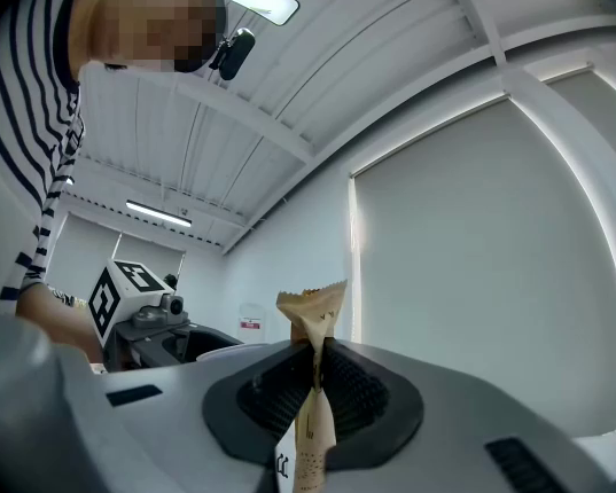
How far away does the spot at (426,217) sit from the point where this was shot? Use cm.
97.9cm
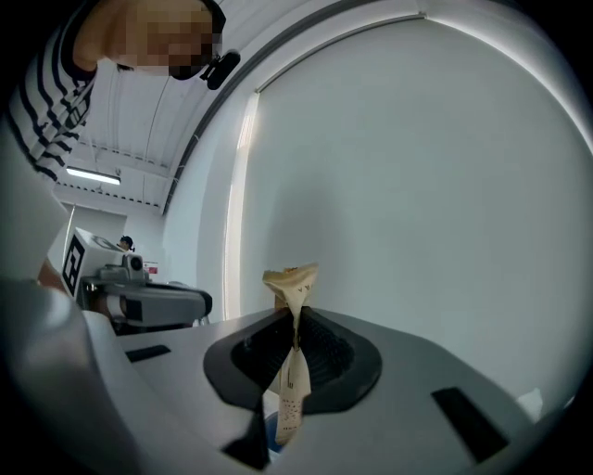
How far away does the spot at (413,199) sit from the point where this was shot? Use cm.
24.8cm
